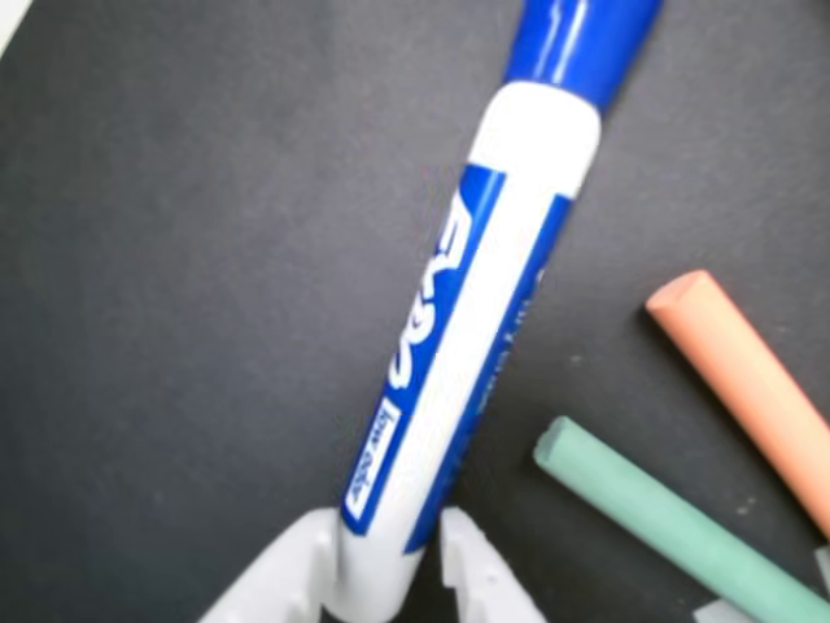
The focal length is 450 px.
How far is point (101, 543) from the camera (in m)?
0.11
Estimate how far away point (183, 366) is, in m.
0.10
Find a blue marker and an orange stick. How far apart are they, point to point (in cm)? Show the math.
Blue marker: at (577, 46), depth: about 5.8 cm
Orange stick: at (693, 308), depth: about 6.4 cm
Gap across the image: about 3.8 cm
Depth gap = 6.4 - 5.8 = 0.6 cm
Straight-line distance = sqrt(gap across the image^2 + depth gap^2) = sqrt(3.8^2 + 0.6^2) = 3.8 cm
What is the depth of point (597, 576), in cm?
8.4
